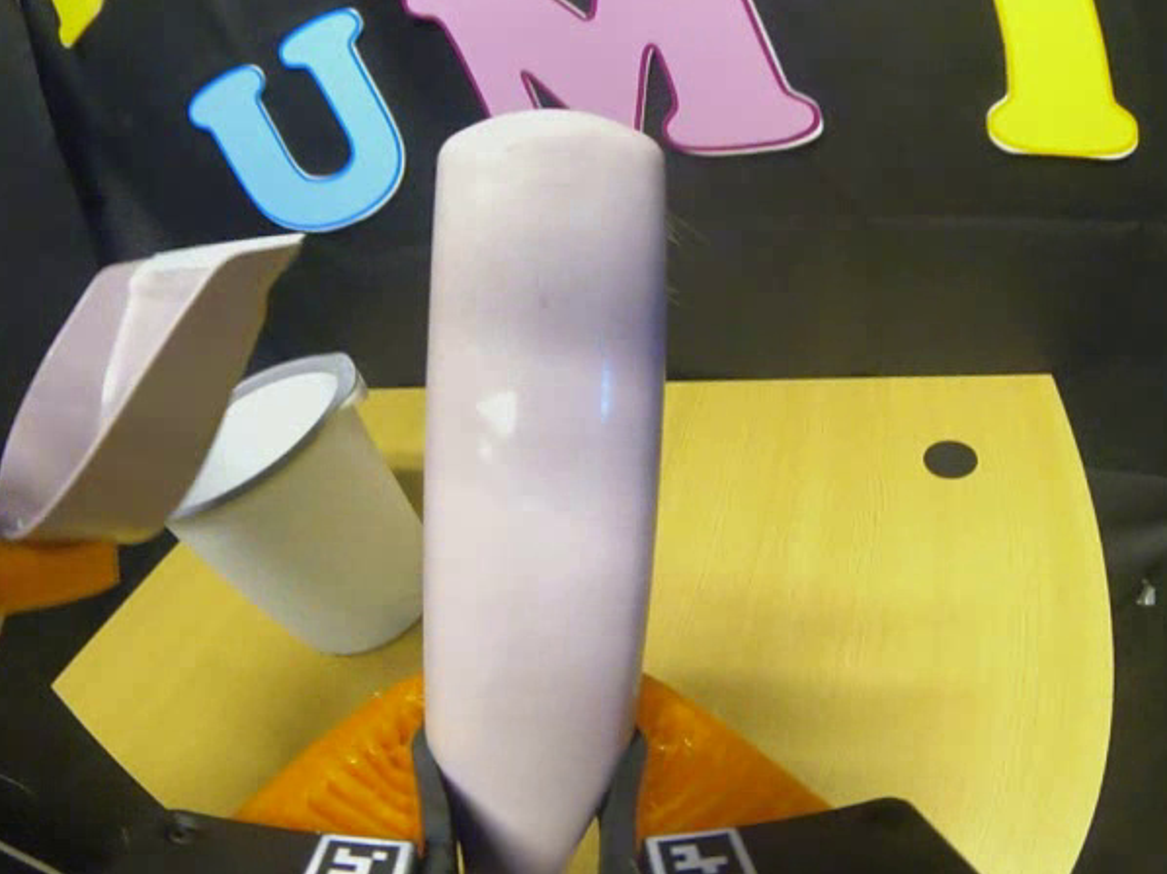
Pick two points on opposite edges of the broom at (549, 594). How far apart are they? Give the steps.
True size ~ 3.6 cm
Endpoints: (423, 592), (645, 597)
Size in the image = sqrt((645 - 423)**2 + (597 - 592)**2) = 222 px
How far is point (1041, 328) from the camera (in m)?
0.446
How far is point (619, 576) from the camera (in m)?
0.092
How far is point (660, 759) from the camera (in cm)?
9.5
